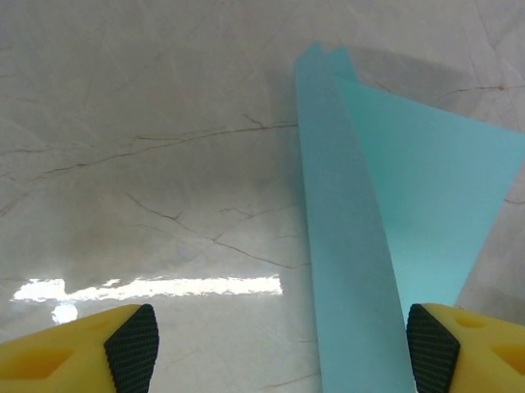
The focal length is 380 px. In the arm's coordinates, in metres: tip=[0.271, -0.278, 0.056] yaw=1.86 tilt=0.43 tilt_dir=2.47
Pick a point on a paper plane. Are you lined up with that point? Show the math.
Paper plane: pixel (361, 256)
Going straight down, the gripper lands at: (240, 261)
Offset right in the picture ≈ 0.033 m
Offset up in the picture ≈ 0.005 m
Picture right, in the arm's axes = (cos(yaw), sin(yaw)) = (cos(1.86), sin(1.86)) = (-0.285, 0.958)
Picture up, in the arm's axes = (-sin(yaw), cos(yaw)) = (-0.958, -0.285)
Move = offset right × picture right + offset up × picture up = 0.033 × (-0.285, 0.958) + 0.005 × (-0.958, -0.285) = (-0.014, 0.030) m
New position = tip + move = (0.271, -0.278) + (-0.014, 0.030) = (0.257, -0.248) m
Length of the move = √((-0.014)² + 0.030²) = 0.033 m
Lined up (within 0.02 m)? 0.033 ≥ 0.02, so no
